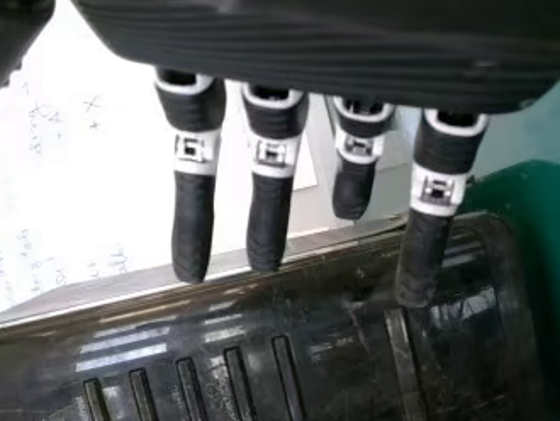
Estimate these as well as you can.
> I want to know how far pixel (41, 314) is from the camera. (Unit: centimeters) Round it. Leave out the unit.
22
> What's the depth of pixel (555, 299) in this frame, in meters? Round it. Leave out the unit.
0.22
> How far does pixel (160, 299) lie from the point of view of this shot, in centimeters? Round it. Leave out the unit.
22
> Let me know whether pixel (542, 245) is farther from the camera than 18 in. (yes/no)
no
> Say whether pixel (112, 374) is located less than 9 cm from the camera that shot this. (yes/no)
no
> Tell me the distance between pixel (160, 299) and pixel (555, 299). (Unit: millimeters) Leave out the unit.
147
